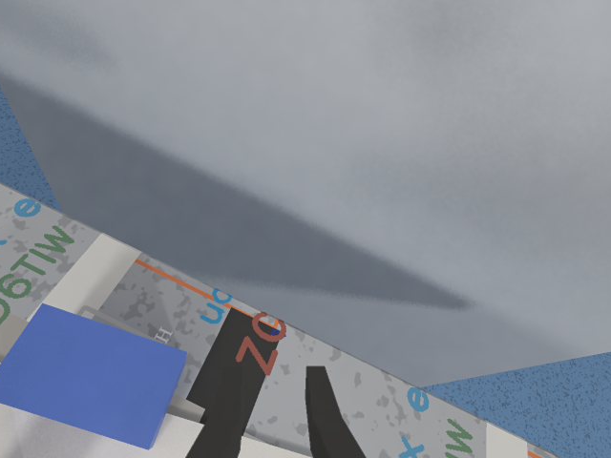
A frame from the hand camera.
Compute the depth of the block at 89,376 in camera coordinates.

146 mm.

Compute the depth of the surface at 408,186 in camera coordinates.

342 mm.

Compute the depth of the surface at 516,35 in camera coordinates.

226 mm.

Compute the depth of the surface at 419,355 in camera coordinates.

624 mm.

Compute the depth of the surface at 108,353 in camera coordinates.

153 mm.

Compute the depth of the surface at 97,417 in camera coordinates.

140 mm.

